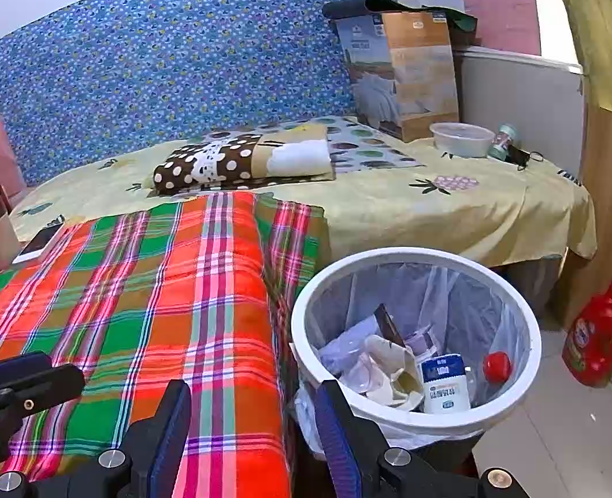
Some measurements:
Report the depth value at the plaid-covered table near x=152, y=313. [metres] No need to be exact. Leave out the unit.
0.34
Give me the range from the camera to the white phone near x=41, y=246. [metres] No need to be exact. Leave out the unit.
0.51
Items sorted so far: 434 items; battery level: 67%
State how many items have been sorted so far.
434 items have been sorted so far.
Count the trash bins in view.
There is one trash bin in view.
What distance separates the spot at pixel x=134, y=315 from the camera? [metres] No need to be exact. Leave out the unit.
0.33
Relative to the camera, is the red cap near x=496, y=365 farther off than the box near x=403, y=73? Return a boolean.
False
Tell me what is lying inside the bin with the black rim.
The bin's rim is actually white, and inside it are discarded wrappers and packaging.
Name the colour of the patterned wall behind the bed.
The patterned wall behind the bed is mostly blue.
